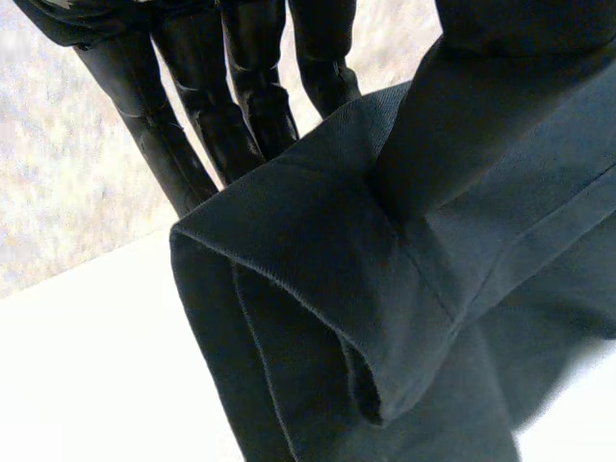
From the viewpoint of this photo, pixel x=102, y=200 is 0.625 m away.
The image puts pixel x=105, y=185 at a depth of 0.619 m.
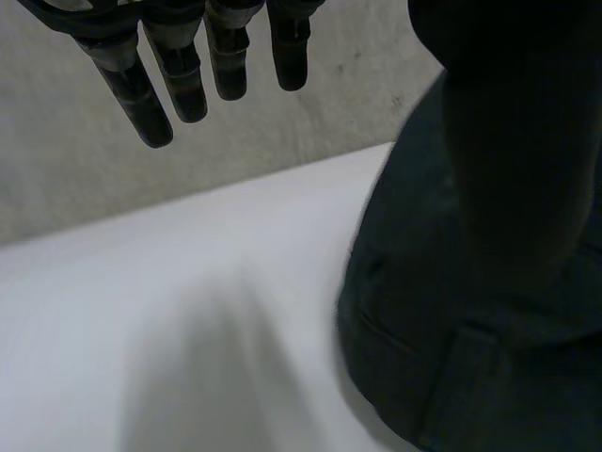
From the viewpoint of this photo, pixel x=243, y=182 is 0.652 m away.
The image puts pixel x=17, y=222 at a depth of 0.546 m.
